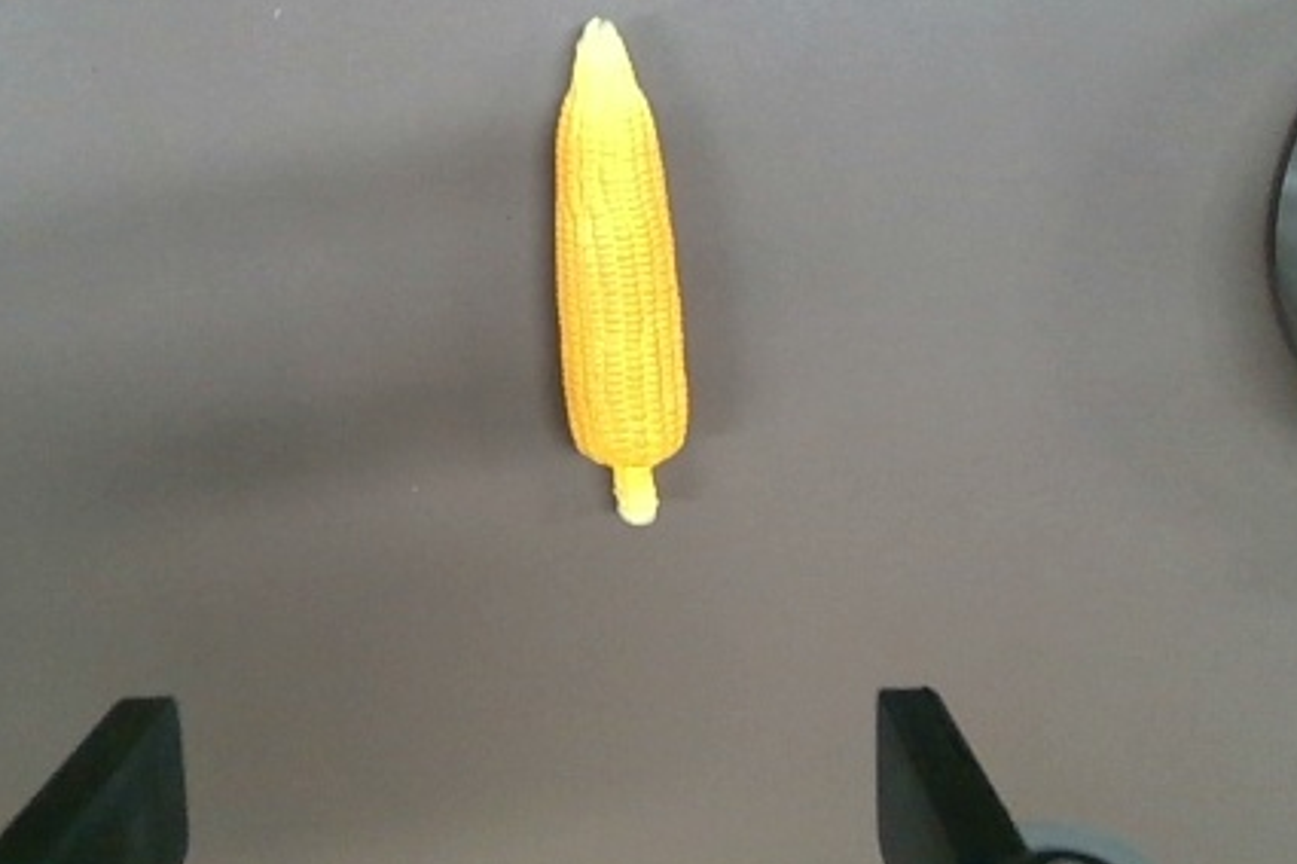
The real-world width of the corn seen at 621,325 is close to 48mm.
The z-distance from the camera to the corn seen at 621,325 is 476mm.
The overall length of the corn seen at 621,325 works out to 217mm.
